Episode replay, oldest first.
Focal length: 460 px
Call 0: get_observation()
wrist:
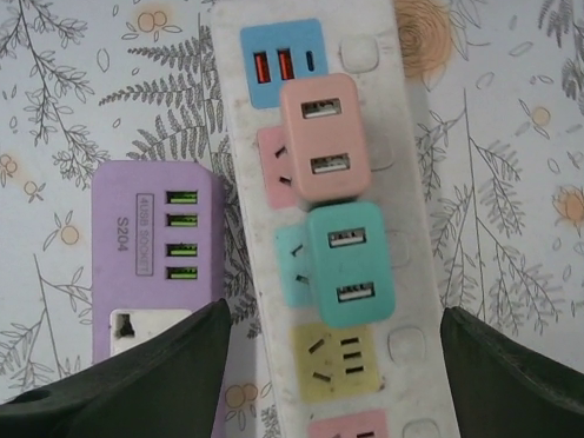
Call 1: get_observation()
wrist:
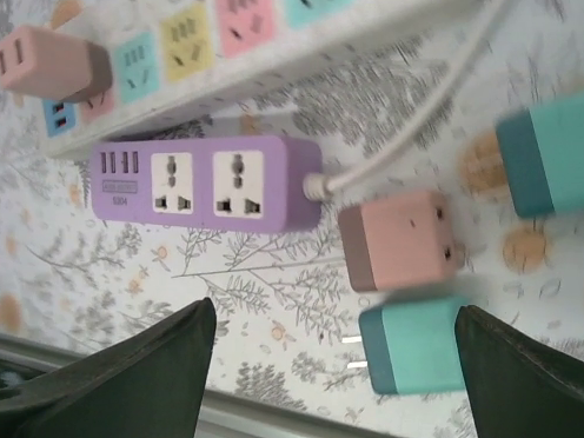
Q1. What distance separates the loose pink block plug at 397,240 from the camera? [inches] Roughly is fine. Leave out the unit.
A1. 8

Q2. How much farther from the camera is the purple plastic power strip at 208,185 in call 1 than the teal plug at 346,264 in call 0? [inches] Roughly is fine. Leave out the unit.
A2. 4

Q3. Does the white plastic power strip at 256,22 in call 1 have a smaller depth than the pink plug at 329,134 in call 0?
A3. nope

